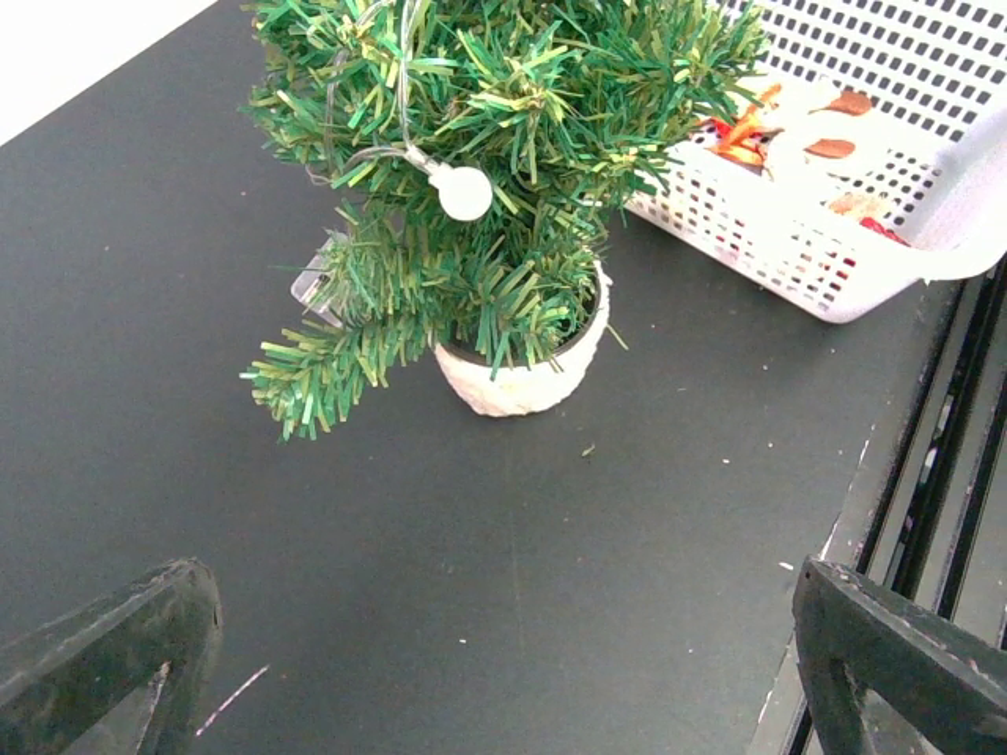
- the white bulb at [463, 187] est. width: 15 mm
- camera range to the white basket at [929, 58]: 432 mm
